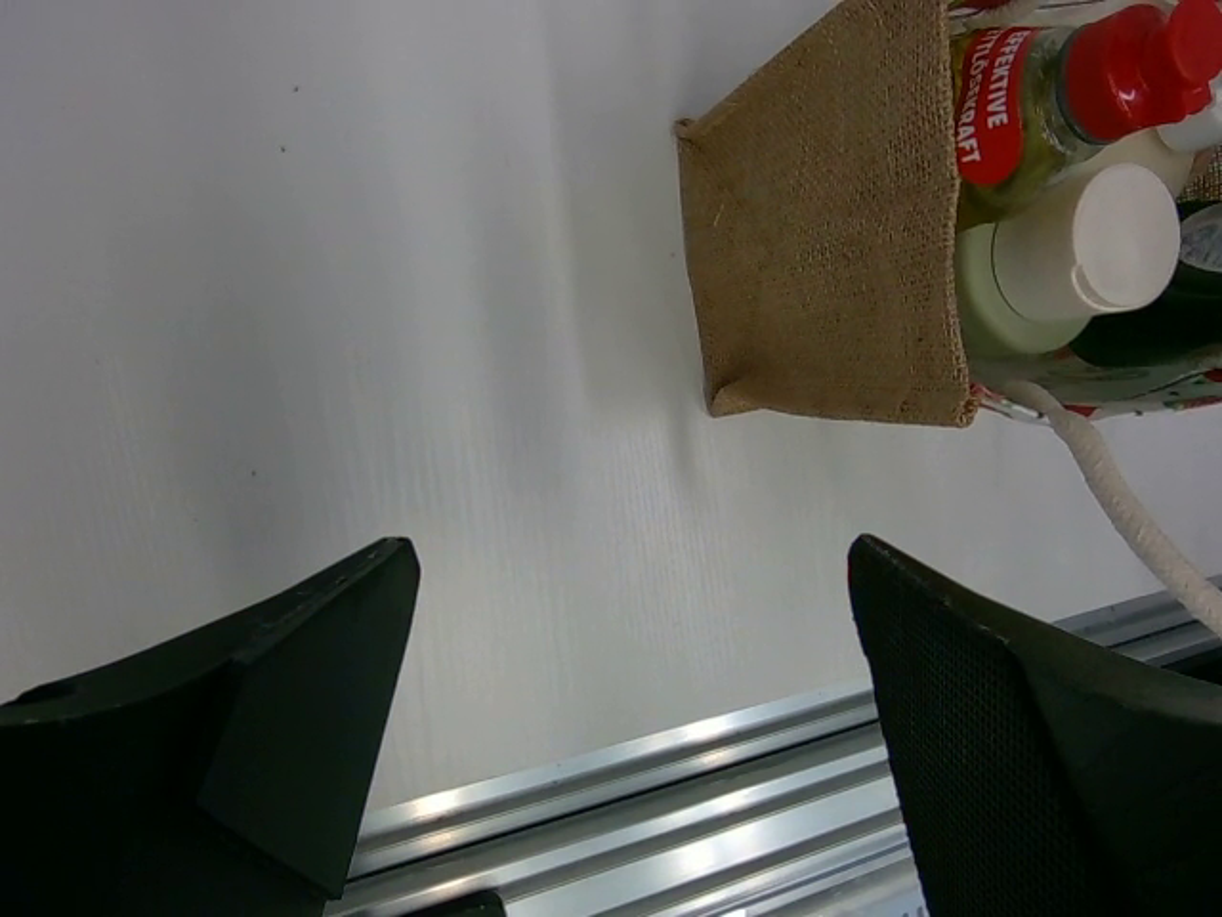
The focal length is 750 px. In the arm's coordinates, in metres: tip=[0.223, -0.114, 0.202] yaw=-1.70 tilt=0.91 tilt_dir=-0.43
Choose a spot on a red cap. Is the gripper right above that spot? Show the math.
Red cap: pixel (1142, 65)
Spot straight below the gripper: (478, 498)
Gap right in the image ≈ 0.129 m
Gap up in the image ≈ 0.113 m
Image right, in the arm's axes = (cos(yaw), sin(yaw)) = (cos(-1.70), sin(-1.70)) = (-0.129, -0.992)
Image up, in the arm's axes = (-sin(yaw), cos(yaw)) = (0.992, -0.129)
Move = gap right × image right + gap up × image up = 0.129 × (-0.129, -0.992) + 0.113 × (0.992, -0.129) = (0.095, -0.143) m
Target = tip + move = (0.223, -0.114) + (0.095, -0.143) = (0.318, -0.257) m
Distance to move = √(0.095² + (-0.143)²) = 0.172 m
Lined up (within 0.02 m)? 0.172 ≥ 0.02, so no
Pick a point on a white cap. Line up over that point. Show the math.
White cap: pixel (1093, 249)
Spot straight below the gripper: (478, 498)
Gap right in the image ≈ 0.171 m
Gap up in the image ≈ 0.084 m
Image right, in the arm's axes = (cos(yaw), sin(yaw)) = (cos(-1.70), sin(-1.70)) = (-0.129, -0.992)
Image up, in the arm's axes = (-sin(yaw), cos(yaw)) = (0.992, -0.129)
Move = gap right × image right + gap up × image up = 0.171 × (-0.129, -0.992) + 0.084 × (0.992, -0.129) = (0.061, -0.180) m
Target = tip + move = (0.223, -0.114) + (0.061, -0.180) = (0.284, -0.294) m
Distance to move = √(0.061² + (-0.180)²) = 0.190 m
Already lined up (within 0.02 m)? 0.190 ≥ 0.02, so no
